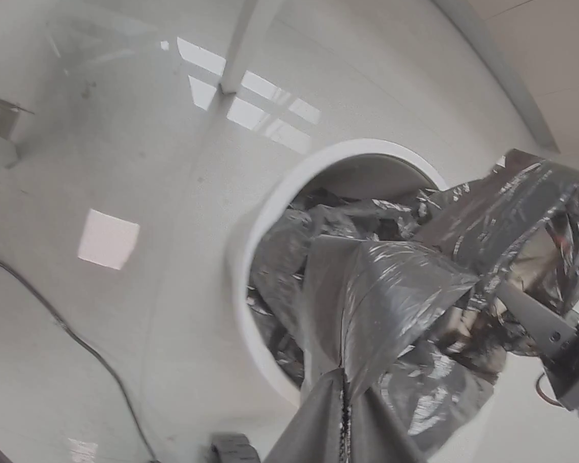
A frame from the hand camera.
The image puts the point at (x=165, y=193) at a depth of 0.36 m.
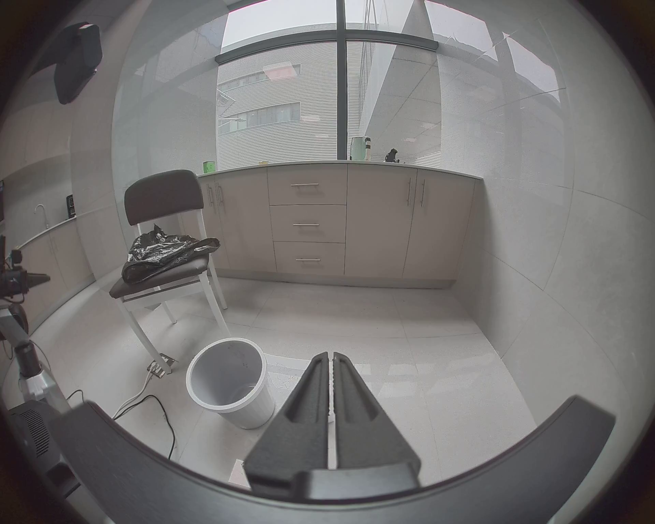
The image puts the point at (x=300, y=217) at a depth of 0.99 m.
